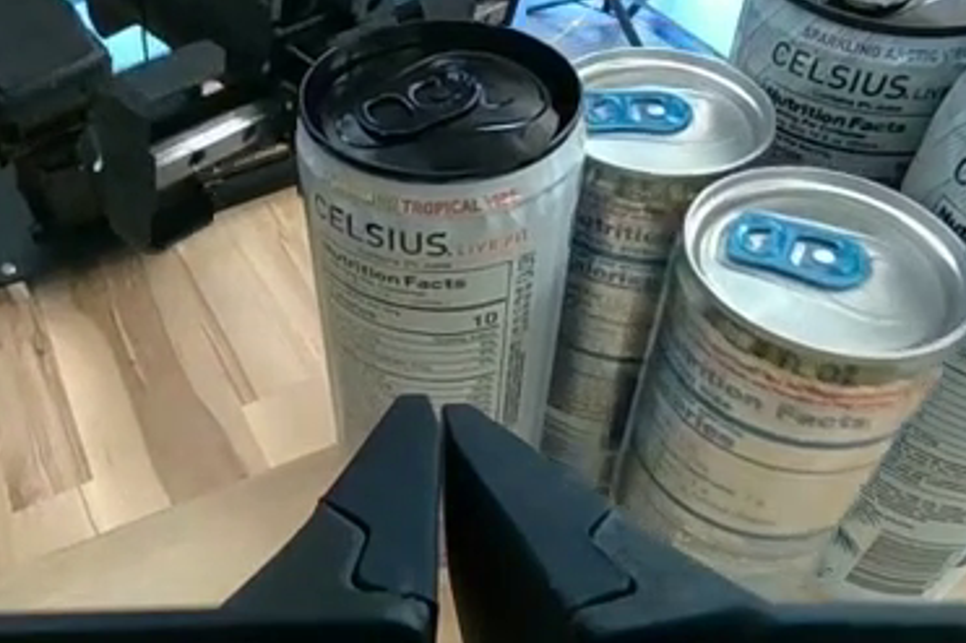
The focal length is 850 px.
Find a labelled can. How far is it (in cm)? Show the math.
Position in the image: (438, 128)
Opposite edges: (312, 235), (569, 231)
Size in pixels = sqrt((569 - 312)**2 + (235 - 231)**2) = 257 px
Actual size ~ 5.2 cm
Distance from the camera = focal length * actual size / size in pixels = 850 * 5.2 / 257 = 17.2 cm
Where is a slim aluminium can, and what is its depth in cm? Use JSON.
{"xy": [818, 313], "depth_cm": 14.9}
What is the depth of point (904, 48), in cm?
16.8
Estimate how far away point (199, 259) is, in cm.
58.0
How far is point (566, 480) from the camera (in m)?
0.080
